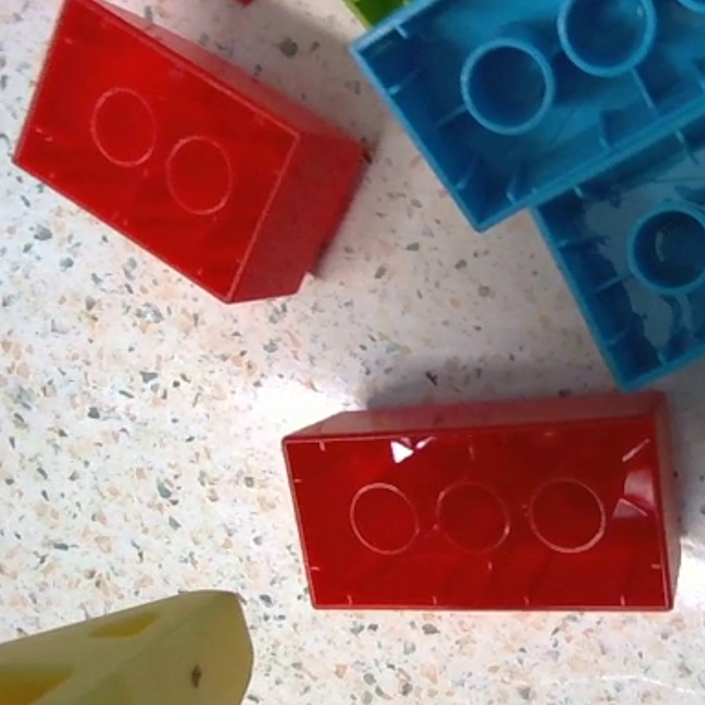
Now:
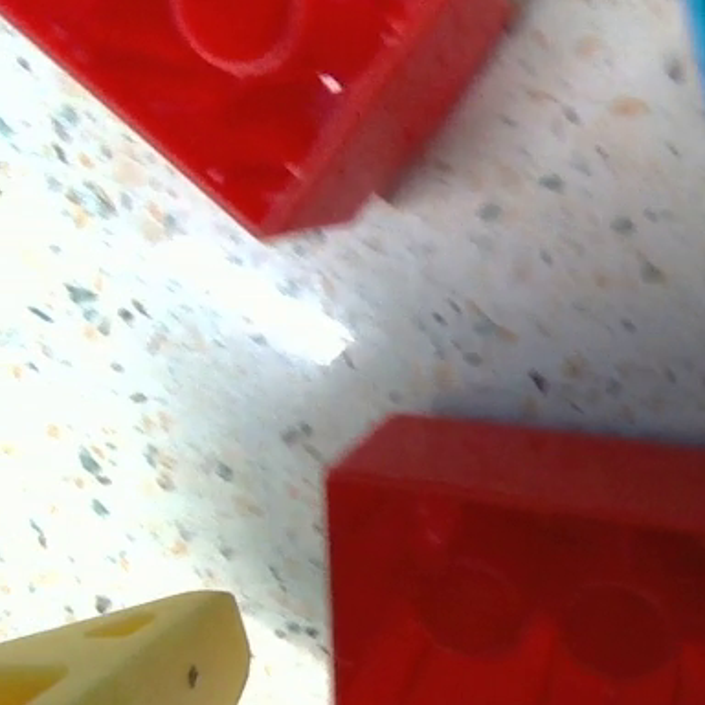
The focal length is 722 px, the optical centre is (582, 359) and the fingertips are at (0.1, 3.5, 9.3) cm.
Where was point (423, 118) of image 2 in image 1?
[325, 222]
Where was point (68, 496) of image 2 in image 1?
[153, 518]
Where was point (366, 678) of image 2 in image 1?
[328, 577]
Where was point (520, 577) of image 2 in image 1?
[410, 490]
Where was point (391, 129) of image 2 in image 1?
[304, 231]
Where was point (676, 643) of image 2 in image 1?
[509, 517]
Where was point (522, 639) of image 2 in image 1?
[419, 533]
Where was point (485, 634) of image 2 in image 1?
[397, 534]
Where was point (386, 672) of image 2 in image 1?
[341, 572]
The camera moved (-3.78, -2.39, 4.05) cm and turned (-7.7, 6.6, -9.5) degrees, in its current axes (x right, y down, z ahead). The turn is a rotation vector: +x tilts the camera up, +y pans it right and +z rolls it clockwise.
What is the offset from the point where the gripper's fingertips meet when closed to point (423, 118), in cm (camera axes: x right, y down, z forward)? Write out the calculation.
In image 1: (325, 222)
Lens distortion: small
With the camera's turn undone = (325, 222) rotated by (7.7, -6.6, 9.5) degrees = (252, 57)
Shift in x = 252 - 423 = -171 px
Pixels from centre = 252 - 582 = -330 px
Depth = (focal length * move right - pixels from centre * move ahead) / shift = (722 * (-3.78) - (-330) * 4.05) / (-171) = (-2729.16 - (-1336.5)) / (-171) = -1392.66 / (-171) = 8.1 cm
Right of the camera = (x - centre x) * depth / focal length = (423 - 582) * 8.1 / 722 = -1.8 cm
Down from the camera = (y - centre y) * depth / focal length = (118 - 359) * 8.1 / 722 = -2.7 cm
Offset = (right, down, depth) - fingertips = (-1.8, -2.7, 8.1) - (0.1, 3.5, 9.3) = (-1.9, -6.2, -1.2) cm
If I closed now, would that point be between the fingertips? no
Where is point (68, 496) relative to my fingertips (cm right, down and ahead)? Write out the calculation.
In image 1: (153, 518)
Lens distortion: small
With the camera's turn undone = (153, 518) rotated by (7.7, -6.6, 9.5) degrees = (25, 343)
Shift in y = 343 - 496 = -153 px
Pixels from centre = 343 - 359 = -16 px
Depth = (focal length * move down - pixels from centre * move ahead) / shift = (722 * (-2.39) - (-16) * 4.05) / (-153) = (-1725.58 - (-64.8)) / (-153) = -1660.78 / (-153) = 10.9 cm
Right of the camera = (x - centre x) * depth / focal length = (68 - 582) * 10.9 / 722 = -7.8 cm
Down from the camera = (y - centre y) * depth / focal length = (496 - 359) * 10.9 / 722 = 2.1 cm
Offset = (right, down, depth) - fingertips = (-7.8, 2.1, 10.9) - (0.1, 3.5, 9.3) = (-7.9, -1.4, 1.6) cm
If I closed now, would that point be between the fingertips? no
